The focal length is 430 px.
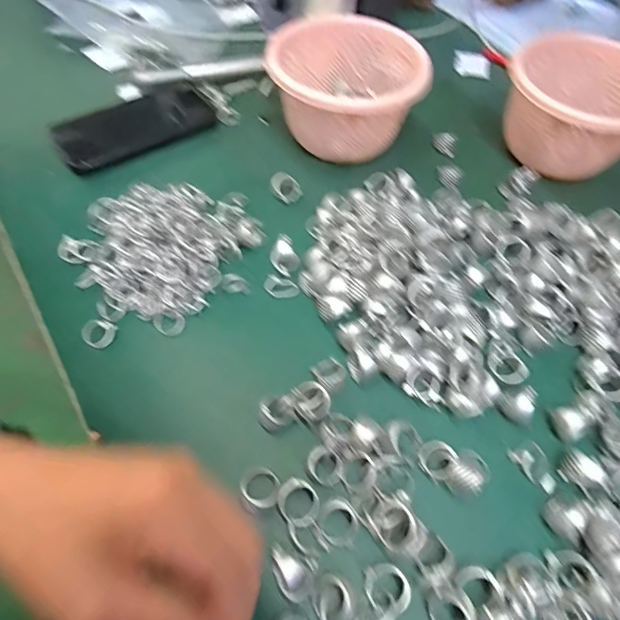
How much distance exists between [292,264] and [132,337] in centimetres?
14.0

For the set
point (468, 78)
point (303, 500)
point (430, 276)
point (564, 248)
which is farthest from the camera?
point (468, 78)

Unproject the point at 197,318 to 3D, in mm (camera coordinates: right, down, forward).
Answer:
(-89, 7, 345)

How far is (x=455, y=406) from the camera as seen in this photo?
0.297 meters

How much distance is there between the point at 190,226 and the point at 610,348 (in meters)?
0.345

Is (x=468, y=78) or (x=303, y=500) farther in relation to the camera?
(x=468, y=78)

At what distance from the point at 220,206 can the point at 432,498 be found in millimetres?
298

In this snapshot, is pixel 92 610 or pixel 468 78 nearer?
pixel 92 610

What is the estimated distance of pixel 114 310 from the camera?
0.336 m

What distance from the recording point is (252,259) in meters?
0.372

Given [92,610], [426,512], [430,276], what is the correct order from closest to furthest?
[92,610] < [426,512] < [430,276]

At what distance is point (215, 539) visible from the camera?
148 millimetres

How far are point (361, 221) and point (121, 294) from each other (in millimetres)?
202

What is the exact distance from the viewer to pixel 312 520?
0.862ft

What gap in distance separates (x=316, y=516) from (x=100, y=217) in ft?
0.980

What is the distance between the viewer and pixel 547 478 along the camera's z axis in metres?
0.289

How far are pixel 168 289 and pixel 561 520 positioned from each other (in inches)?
12.47

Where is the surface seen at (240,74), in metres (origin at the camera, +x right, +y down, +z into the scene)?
(-0.082, -0.280, 0.516)

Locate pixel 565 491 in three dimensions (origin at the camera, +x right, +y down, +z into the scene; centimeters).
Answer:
(16.8, 11.9, 28.3)

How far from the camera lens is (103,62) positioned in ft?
1.740

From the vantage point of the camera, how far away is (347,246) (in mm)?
352

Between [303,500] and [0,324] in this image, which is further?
[0,324]

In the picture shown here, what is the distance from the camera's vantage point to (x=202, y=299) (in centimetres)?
34.9
